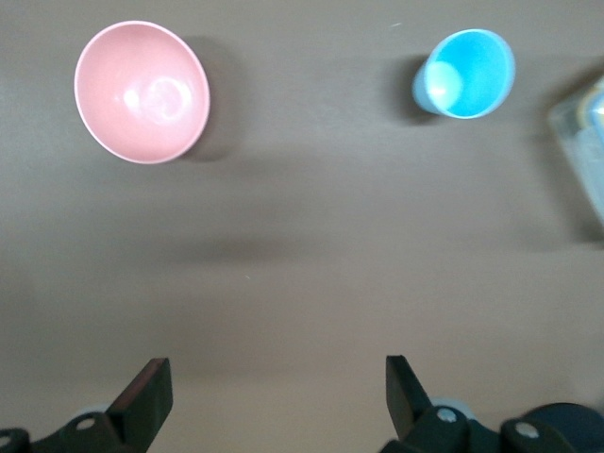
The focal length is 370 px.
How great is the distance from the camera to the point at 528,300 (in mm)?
464

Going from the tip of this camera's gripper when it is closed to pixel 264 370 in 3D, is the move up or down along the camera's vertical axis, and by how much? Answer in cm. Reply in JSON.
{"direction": "down", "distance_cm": 13.4}

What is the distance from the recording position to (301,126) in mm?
417

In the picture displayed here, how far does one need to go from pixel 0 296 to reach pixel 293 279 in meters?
0.384

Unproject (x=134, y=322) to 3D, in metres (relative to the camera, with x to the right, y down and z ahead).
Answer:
(-0.224, 0.125, 0.480)

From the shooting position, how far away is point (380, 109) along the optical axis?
0.411m

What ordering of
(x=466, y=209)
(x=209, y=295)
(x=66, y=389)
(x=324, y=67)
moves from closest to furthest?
(x=324, y=67) < (x=466, y=209) < (x=209, y=295) < (x=66, y=389)

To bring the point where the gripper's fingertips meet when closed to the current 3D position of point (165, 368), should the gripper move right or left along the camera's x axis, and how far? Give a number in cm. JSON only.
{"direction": "left", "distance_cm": 4.4}

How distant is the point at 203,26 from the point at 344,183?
0.232 m

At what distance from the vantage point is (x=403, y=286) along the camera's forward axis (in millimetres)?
462

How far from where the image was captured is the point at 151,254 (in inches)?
17.98

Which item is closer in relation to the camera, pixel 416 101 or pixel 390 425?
pixel 416 101

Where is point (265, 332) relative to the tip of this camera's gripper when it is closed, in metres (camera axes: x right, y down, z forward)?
(-0.040, 0.078, 0.316)

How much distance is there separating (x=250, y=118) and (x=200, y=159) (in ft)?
0.249

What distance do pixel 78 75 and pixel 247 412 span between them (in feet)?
1.513

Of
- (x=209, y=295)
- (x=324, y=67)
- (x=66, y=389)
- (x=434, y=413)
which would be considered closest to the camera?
(x=434, y=413)

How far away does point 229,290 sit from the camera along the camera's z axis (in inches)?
18.36

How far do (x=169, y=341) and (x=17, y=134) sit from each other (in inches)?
12.21

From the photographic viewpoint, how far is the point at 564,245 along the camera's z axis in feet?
1.464

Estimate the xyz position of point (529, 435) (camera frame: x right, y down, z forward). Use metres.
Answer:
(0.057, 0.053, 0.092)

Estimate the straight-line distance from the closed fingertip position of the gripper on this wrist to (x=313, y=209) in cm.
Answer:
28.9

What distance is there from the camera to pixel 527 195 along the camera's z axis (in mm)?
432

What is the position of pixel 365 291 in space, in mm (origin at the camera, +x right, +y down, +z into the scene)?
(78, 80, 464)

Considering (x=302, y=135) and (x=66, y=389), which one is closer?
(x=302, y=135)

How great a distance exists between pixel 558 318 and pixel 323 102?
40.7 cm

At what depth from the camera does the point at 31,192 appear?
0.440 m
